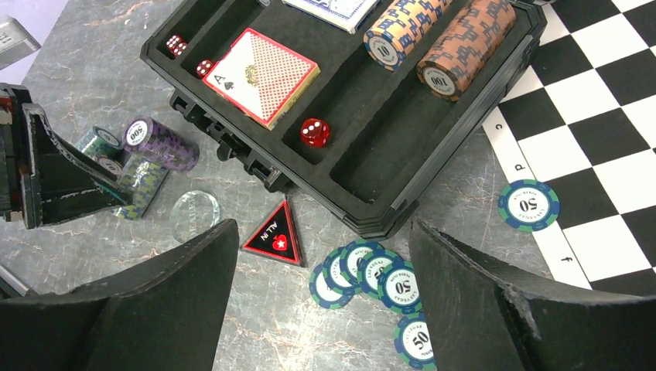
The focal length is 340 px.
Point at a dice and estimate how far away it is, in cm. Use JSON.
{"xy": [315, 129], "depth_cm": 26.3}
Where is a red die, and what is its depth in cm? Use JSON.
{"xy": [181, 46], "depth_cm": 34.6}
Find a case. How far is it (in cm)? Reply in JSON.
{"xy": [399, 129], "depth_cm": 26.1}
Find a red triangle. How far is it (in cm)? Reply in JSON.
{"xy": [271, 243], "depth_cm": 30.7}
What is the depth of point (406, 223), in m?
0.276
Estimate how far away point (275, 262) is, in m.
0.307
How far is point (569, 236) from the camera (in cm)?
23.5
